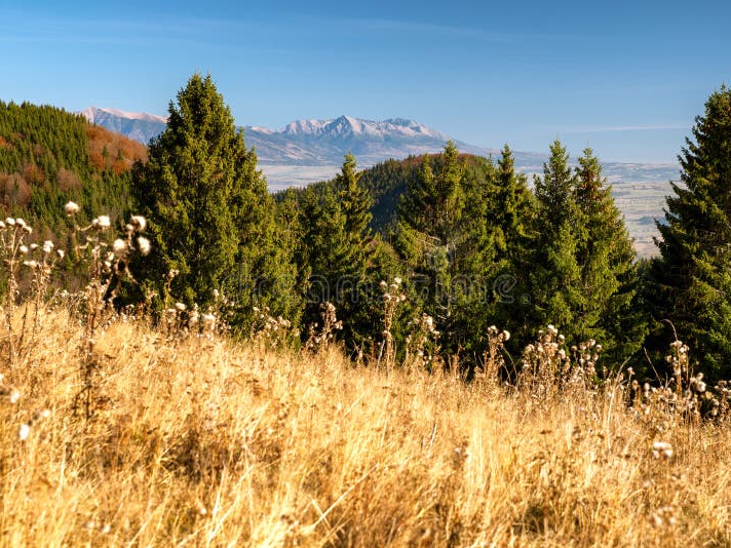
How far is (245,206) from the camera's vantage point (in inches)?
857

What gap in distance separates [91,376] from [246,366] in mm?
1928

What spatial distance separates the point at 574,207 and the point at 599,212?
223 centimetres

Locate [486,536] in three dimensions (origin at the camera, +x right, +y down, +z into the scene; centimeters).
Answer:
(60, 129, 236)

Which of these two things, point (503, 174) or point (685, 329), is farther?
point (503, 174)

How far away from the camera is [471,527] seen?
8.00 ft

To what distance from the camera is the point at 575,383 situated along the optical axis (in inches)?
205

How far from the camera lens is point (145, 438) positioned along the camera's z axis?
2.95 m

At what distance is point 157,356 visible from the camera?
4.03m

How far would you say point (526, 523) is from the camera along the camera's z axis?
8.70ft

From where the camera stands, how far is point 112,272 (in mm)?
2958

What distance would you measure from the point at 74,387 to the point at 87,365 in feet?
3.24

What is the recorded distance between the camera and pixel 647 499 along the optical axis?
3.01 meters

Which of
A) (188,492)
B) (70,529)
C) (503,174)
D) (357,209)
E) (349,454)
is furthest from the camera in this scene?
(357,209)

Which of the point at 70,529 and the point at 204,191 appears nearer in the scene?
the point at 70,529

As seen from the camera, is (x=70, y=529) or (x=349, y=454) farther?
(x=349, y=454)

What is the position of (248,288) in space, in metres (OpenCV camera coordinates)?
(-4.94, 0.63, 20.52)

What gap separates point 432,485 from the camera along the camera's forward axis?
2707 mm

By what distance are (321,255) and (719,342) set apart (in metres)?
24.9

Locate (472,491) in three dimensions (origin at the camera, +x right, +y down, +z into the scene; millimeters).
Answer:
(589, 1190, 2619)

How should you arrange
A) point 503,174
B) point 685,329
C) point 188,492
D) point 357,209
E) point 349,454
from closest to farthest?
1. point 188,492
2. point 349,454
3. point 685,329
4. point 503,174
5. point 357,209

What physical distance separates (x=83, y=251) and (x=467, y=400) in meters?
4.03

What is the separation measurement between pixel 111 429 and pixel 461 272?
26.3 meters
